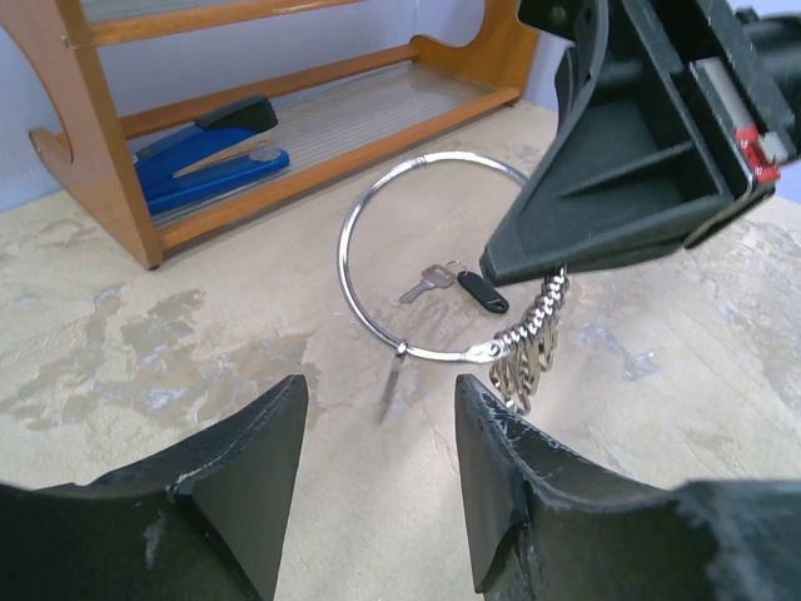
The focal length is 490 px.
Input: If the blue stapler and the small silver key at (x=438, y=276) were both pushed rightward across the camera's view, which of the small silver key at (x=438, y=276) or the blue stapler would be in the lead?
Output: the small silver key
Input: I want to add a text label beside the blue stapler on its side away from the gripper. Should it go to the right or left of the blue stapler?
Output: left
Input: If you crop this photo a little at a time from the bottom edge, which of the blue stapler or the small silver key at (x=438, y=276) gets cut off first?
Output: the small silver key
